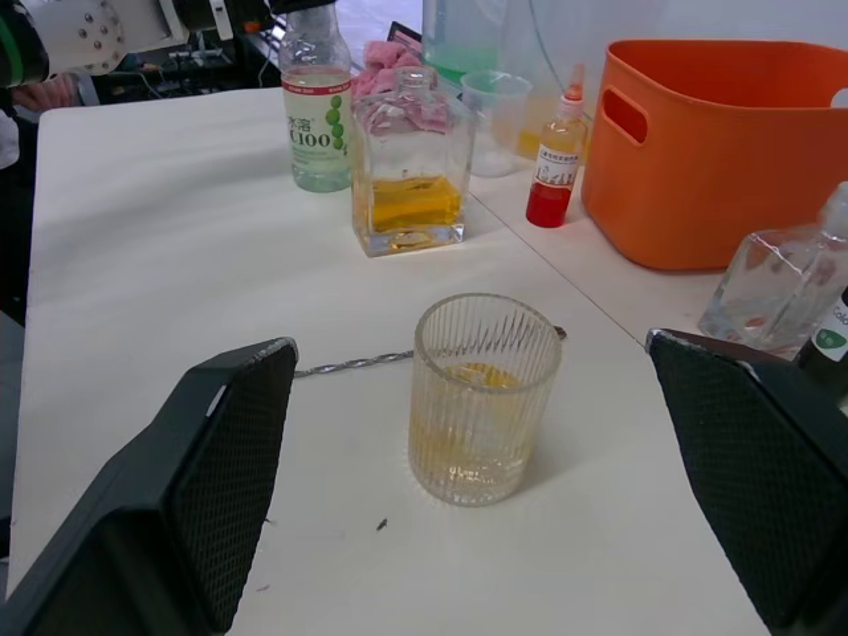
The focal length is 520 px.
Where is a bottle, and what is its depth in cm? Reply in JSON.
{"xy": [313, 49], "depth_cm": 44.7}
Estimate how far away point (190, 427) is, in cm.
6.4
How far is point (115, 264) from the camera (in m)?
0.409
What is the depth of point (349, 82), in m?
0.476
